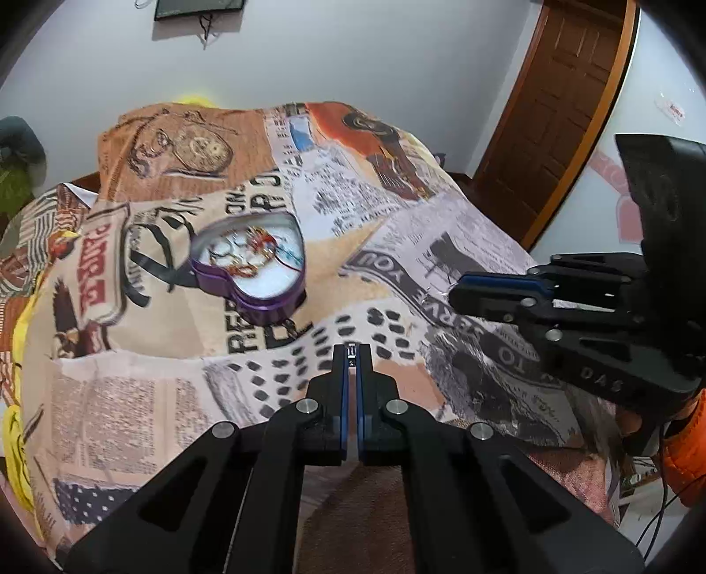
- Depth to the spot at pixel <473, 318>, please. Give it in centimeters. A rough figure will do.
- roughly 20 cm
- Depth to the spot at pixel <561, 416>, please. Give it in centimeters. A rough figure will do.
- roughly 12 cm
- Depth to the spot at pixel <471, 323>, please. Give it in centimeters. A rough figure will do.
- roughly 20 cm
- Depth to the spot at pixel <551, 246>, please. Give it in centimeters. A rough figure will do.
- roughly 103 cm
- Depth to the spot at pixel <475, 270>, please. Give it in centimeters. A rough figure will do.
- roughly 27 cm
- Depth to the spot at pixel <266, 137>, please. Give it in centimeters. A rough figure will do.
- roughly 55 cm
